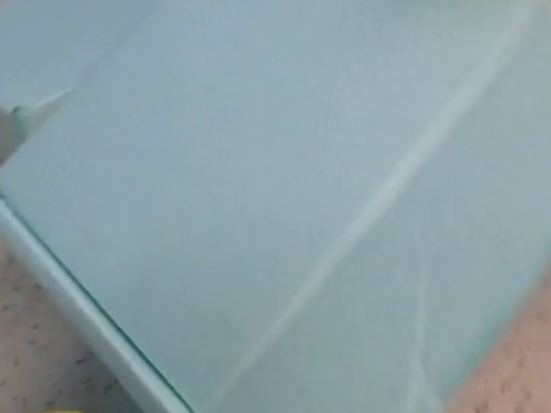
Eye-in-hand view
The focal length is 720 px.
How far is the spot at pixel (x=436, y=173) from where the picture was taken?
5.6 inches or so.

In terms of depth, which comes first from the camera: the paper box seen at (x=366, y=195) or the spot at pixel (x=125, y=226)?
The paper box seen at (x=366, y=195), it seems.

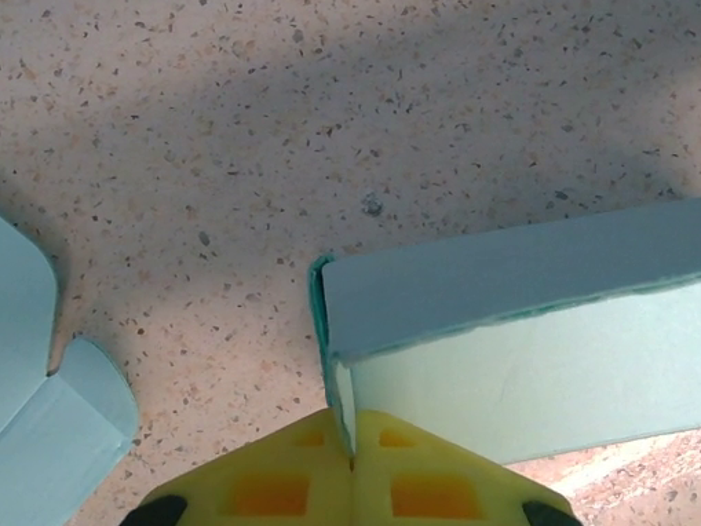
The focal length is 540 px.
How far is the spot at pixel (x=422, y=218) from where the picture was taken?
8.0 inches or so.

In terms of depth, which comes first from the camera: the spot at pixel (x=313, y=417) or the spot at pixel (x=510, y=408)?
The spot at pixel (x=313, y=417), it seems.

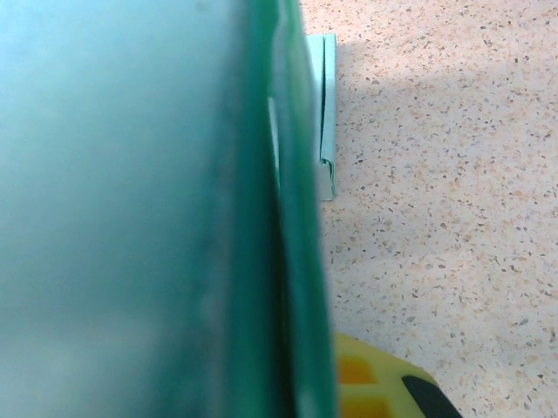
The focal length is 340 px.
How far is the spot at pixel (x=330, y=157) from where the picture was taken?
7.2 inches or so.

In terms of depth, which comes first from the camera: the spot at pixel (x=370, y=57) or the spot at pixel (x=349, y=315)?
The spot at pixel (x=349, y=315), it seems.

